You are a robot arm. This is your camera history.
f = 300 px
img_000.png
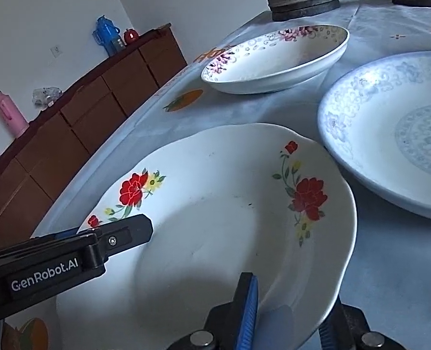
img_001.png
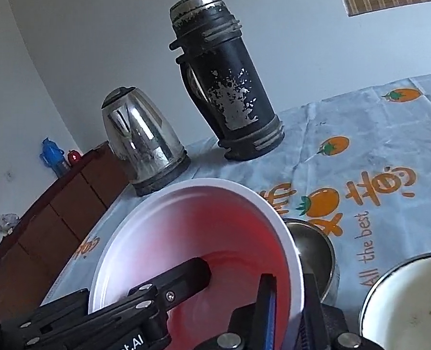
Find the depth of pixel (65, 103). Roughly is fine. 256 cm.
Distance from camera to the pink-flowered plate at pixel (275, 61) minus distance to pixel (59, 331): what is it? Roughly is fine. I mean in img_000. 18 cm.
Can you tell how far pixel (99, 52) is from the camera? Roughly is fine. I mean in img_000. 233 cm.
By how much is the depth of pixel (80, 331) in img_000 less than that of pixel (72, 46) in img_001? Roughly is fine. 205 cm.
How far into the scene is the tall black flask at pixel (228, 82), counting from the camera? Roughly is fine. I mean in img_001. 51 cm.
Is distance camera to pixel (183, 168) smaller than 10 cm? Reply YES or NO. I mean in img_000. NO.
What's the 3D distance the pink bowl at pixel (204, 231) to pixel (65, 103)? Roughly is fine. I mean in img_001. 290 cm.
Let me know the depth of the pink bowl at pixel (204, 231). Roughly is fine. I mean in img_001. 17 cm.
